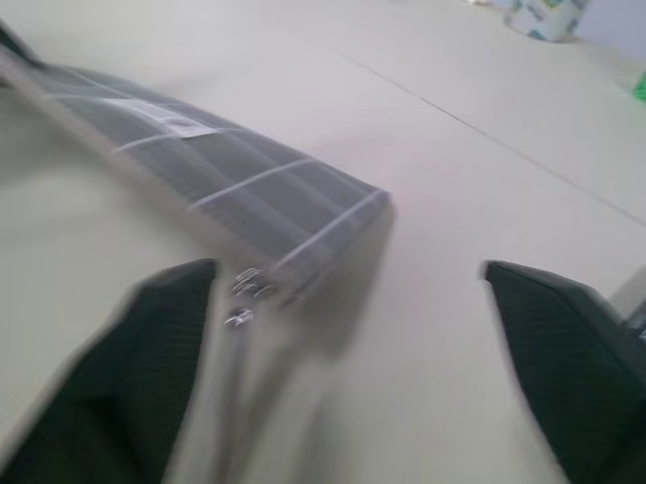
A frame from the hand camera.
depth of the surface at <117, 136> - 157 mm.
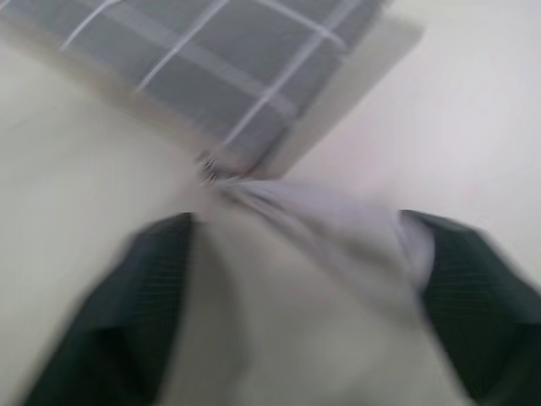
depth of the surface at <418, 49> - 134 mm.
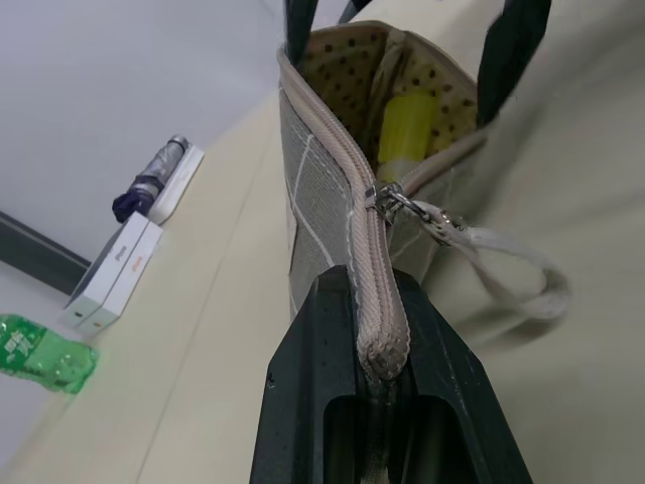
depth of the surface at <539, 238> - 152 mm.
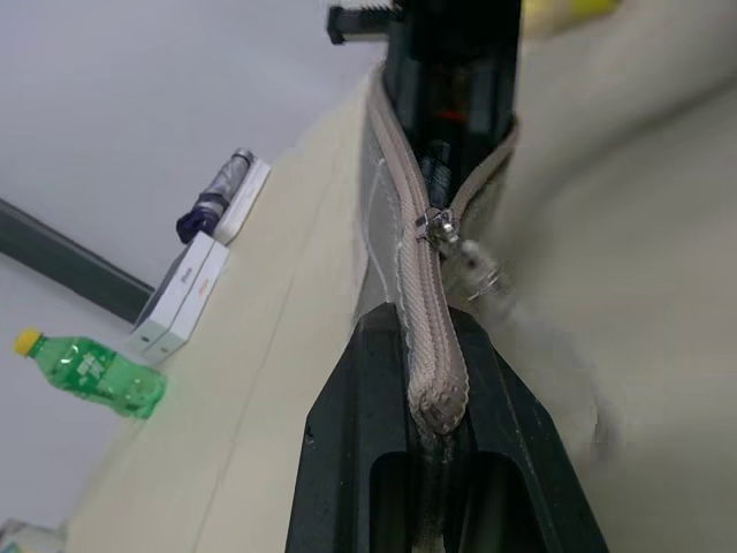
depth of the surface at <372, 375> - 67 mm.
